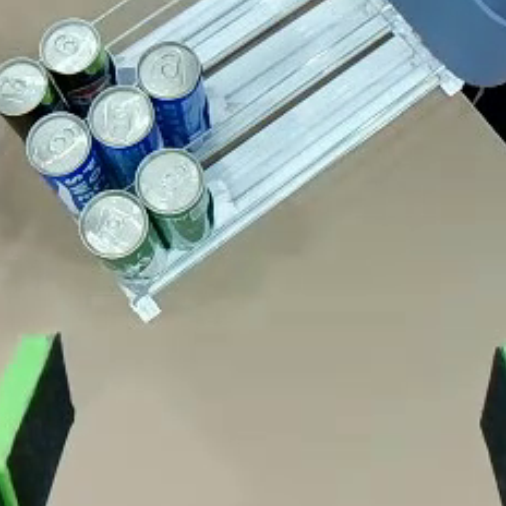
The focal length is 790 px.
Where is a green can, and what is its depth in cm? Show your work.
Location: (171, 186)
Edge pixels: (150, 212), (203, 182)
Apparent span = sqrt((203 - 150)^2 + (212 - 182)^2) = 61 px
True span ≈ 4.5 cm
Distance = focal length * true span / apparent span = 790 * 4.5 / 61 = 58.3 cm
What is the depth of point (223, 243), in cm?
70.5
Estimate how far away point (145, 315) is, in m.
0.678
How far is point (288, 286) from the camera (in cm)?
69.3
